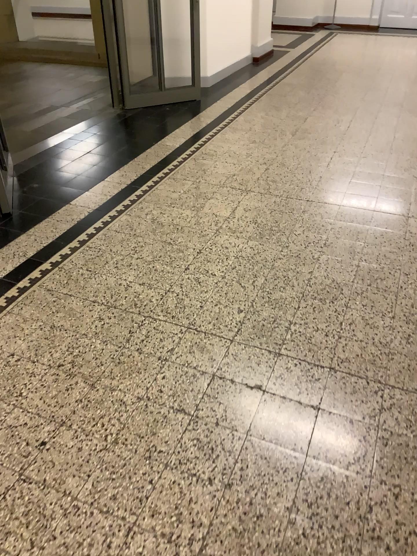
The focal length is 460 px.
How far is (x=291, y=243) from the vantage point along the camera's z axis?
2562 millimetres

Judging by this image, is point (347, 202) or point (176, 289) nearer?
point (176, 289)

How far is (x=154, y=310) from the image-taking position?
6.88 ft

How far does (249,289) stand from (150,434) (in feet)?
2.96

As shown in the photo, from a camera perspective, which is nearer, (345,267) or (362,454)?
(362,454)

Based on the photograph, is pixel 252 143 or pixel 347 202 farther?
pixel 252 143

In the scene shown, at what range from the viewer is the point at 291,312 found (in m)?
2.07

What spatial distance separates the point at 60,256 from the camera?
249 cm

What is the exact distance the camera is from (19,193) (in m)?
3.04

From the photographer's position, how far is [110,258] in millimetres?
2463

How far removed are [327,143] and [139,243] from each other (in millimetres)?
2111

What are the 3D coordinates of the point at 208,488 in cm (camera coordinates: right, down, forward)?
(0, 66, 140)

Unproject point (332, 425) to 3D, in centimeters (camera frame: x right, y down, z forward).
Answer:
(43, 52, 158)

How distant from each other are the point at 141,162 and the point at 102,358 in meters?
2.07

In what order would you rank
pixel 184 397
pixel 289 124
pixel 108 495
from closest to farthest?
1. pixel 108 495
2. pixel 184 397
3. pixel 289 124

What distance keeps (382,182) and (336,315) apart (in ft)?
5.08

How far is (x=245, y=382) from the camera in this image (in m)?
1.74

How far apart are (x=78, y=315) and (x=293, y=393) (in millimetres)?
1006

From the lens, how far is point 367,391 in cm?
170

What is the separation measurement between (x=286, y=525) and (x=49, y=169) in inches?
116

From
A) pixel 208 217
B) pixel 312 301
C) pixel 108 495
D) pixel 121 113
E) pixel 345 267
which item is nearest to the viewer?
pixel 108 495

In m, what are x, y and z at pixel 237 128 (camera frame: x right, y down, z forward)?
(0.27, -1.32, 4.24)

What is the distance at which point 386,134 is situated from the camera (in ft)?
13.3
